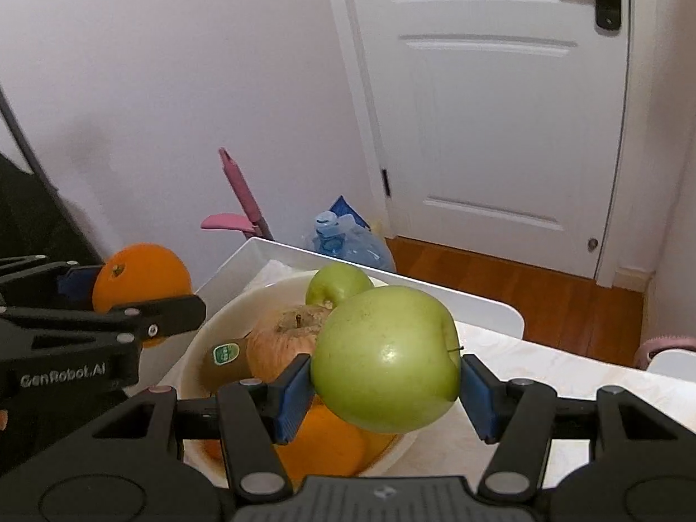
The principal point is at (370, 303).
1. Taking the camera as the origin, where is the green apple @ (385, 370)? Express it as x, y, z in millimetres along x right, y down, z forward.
(1, 30, 113)
